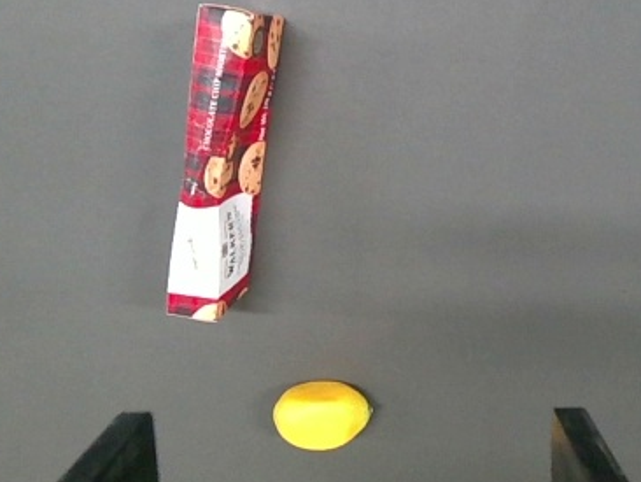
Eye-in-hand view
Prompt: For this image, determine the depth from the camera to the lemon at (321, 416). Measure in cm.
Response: 58 centimeters

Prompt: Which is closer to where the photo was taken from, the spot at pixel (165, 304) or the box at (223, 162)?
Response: The box at (223, 162)

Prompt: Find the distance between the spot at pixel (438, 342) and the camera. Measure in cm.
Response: 59 centimeters

